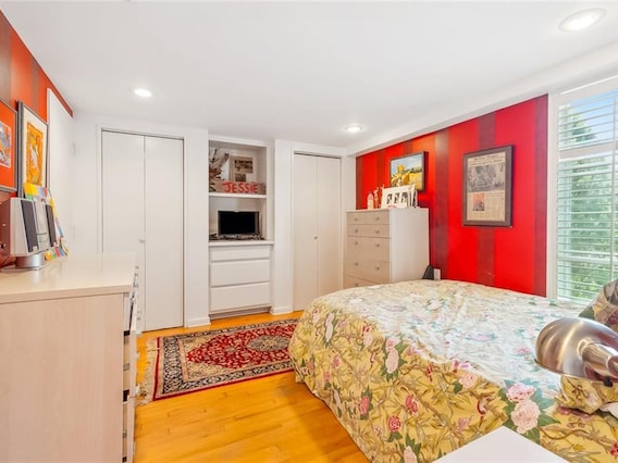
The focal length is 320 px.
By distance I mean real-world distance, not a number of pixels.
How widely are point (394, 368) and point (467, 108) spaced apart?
7.60 ft

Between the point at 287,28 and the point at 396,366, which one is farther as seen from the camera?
the point at 287,28

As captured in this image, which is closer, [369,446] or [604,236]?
[369,446]

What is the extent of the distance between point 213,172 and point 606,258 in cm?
398

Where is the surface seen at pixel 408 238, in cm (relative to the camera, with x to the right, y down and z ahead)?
(102, 7, 325)

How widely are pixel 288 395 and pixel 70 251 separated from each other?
8.27ft

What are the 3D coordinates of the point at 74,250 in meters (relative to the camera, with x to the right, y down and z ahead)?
(-2.29, 0.19, 3.24)

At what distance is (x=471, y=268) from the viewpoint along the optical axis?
2.90 m

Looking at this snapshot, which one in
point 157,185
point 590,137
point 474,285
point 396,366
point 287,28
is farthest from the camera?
point 157,185

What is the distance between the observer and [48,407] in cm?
118

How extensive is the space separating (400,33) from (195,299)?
3293 millimetres

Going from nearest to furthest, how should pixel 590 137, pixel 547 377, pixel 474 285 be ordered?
pixel 547 377 < pixel 590 137 < pixel 474 285

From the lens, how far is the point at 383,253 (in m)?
3.28

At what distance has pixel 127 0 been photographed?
158 cm

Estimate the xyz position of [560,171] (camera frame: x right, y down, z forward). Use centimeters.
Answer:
(182, -44, 226)

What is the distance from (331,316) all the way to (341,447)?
728 mm

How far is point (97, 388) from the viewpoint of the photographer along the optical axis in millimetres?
1227

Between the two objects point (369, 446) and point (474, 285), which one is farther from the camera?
point (474, 285)

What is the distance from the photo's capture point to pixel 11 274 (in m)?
1.55

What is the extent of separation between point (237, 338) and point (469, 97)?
10.2 feet

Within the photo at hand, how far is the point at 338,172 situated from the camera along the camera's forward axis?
4.58m

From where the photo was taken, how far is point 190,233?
3.75 m

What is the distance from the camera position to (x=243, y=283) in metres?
4.06
